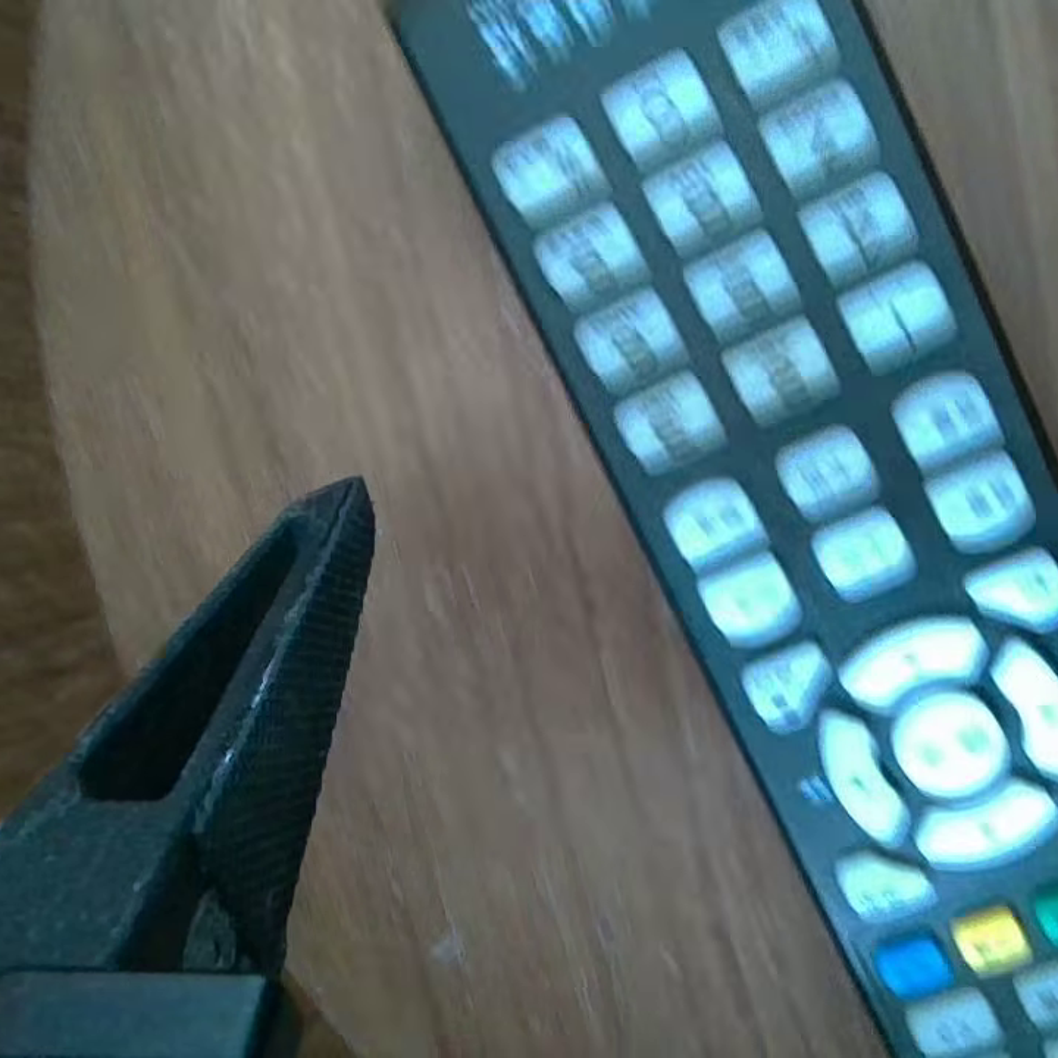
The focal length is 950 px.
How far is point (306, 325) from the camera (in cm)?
14.2
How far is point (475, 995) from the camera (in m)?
0.157
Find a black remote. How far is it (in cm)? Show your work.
Pixel: (813, 487)
Edge pixels: (674, 607), (1040, 434)
Size in the image = √((1040 - 674)² + (607 - 434)²) = 405 px
Real size ≈ 4.8 cm
Depth = focal length · real size / size in the image = 950 · 4.8 / 405 = 11.3 cm
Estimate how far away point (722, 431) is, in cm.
11.3
